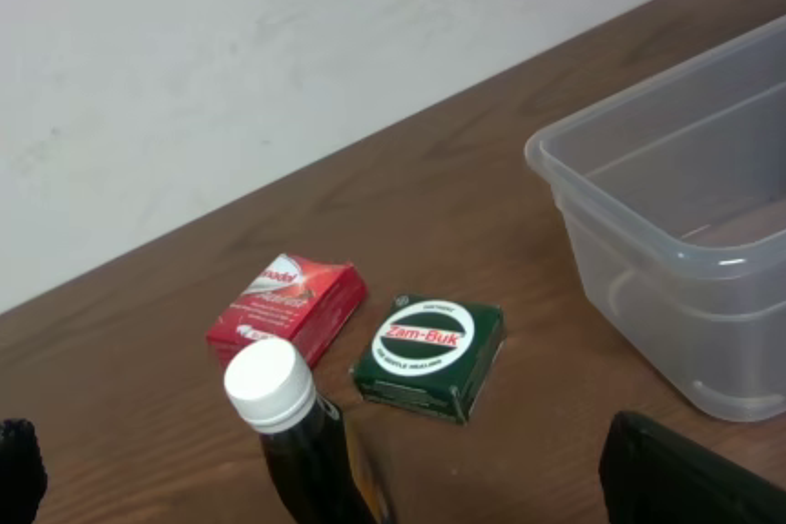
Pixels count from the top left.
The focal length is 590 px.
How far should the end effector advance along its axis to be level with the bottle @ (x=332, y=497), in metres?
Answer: 0.087 metres.
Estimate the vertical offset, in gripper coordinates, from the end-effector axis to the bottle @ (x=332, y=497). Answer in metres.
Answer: Move 0.115 metres down.
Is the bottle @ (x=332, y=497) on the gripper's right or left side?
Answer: Confirmed: right.
